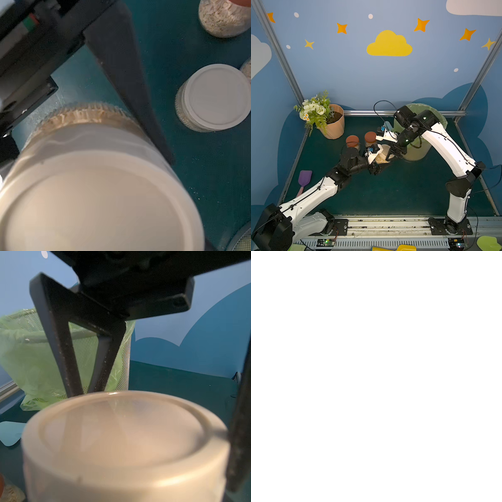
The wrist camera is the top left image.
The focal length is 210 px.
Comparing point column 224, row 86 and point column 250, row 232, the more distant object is point column 250, row 232.
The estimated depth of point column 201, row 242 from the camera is 0.08 m.
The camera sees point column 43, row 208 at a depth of 0.06 m.
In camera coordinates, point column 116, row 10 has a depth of 0.08 m.
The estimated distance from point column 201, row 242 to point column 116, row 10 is 0.08 m.
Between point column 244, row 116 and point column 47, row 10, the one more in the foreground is point column 47, row 10.
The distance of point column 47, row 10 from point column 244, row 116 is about 0.28 m.
